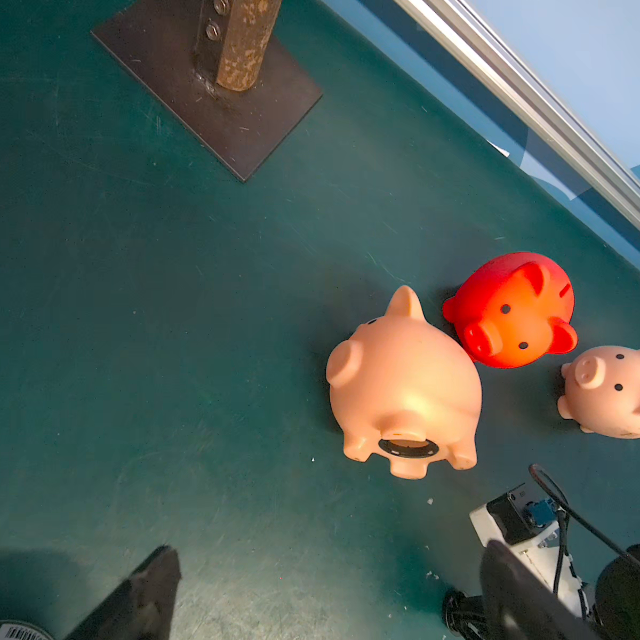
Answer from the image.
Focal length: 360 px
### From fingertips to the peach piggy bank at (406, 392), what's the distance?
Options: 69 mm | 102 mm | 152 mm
152 mm

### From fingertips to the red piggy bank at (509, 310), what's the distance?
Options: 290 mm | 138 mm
290 mm

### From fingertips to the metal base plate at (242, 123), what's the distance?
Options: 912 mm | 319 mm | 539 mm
319 mm

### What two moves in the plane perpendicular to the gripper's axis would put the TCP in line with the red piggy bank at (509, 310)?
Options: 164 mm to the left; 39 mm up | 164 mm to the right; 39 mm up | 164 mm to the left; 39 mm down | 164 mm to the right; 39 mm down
164 mm to the right; 39 mm down

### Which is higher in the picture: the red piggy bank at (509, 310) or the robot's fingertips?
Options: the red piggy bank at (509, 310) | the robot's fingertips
the red piggy bank at (509, 310)

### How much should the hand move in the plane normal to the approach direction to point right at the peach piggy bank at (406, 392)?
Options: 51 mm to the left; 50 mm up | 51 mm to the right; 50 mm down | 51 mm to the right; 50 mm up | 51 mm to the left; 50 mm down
51 mm to the right; 50 mm down

